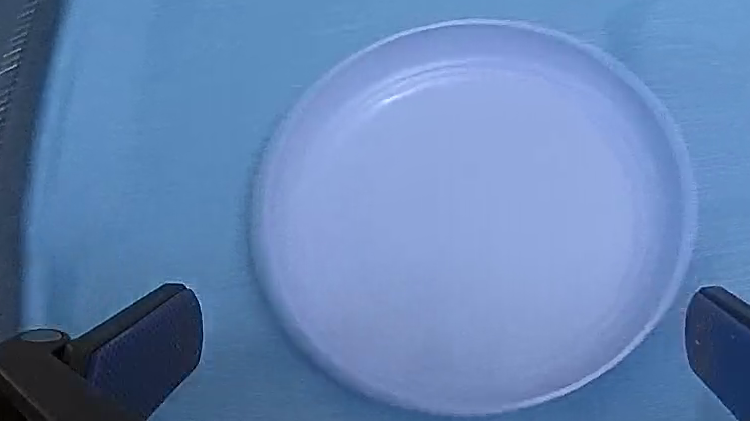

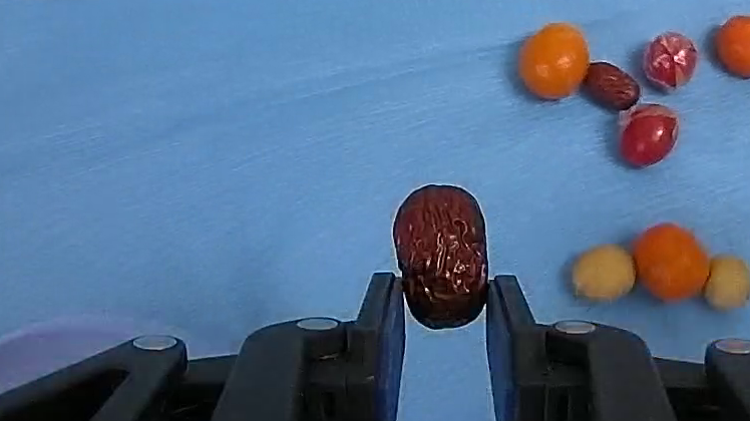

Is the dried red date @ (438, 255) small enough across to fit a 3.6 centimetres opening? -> Yes.
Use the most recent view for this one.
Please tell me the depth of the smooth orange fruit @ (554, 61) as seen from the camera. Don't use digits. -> Thirty-eight centimetres.
